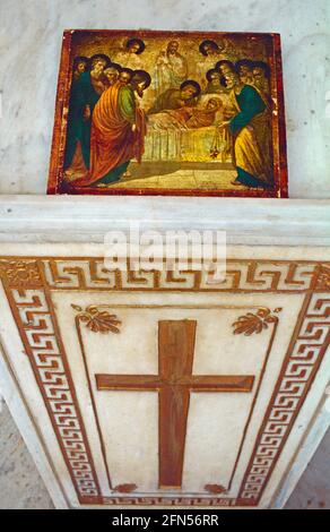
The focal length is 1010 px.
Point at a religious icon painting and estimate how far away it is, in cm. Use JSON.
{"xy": [170, 116], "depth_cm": 172.4}
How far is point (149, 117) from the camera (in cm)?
172.5
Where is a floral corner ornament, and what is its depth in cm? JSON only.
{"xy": [97, 319], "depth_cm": 185.0}
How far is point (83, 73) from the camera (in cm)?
174.8
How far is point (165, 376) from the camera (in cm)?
201.6
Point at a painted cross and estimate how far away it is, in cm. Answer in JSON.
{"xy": [174, 392], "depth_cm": 206.5}
